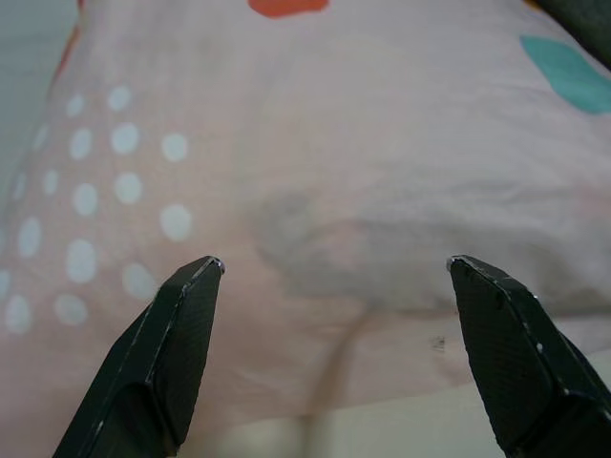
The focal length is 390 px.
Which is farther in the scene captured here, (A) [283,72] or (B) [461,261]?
(A) [283,72]

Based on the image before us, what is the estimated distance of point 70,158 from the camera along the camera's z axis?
0.161 meters

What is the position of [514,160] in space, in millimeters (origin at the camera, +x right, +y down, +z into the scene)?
(81, -27, 153)

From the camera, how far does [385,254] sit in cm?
14.8

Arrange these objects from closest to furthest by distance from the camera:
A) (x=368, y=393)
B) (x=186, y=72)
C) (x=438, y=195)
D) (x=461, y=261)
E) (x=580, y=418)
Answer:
(x=580, y=418) → (x=461, y=261) → (x=438, y=195) → (x=186, y=72) → (x=368, y=393)

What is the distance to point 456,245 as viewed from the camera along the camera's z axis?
0.493ft

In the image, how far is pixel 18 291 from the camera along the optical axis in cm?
15.3

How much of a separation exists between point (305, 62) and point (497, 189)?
94 mm

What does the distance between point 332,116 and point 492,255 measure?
0.275 feet

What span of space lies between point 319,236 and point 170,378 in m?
0.083

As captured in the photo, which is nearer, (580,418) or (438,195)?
(580,418)

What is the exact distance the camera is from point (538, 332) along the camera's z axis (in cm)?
7.4

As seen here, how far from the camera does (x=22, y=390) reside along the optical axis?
0.155 metres

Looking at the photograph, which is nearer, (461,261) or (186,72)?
(461,261)

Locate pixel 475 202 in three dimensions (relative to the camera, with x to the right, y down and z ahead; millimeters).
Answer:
(64, -10, 149)

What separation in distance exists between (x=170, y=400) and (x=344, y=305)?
0.094m

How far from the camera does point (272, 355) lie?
17.2cm

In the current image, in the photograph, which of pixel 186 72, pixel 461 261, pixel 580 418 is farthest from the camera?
pixel 186 72

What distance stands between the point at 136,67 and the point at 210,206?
0.082 meters

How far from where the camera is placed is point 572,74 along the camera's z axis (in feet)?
0.588

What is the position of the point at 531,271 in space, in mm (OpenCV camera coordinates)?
(91, 18, 160)

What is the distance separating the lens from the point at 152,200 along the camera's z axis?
0.149 meters
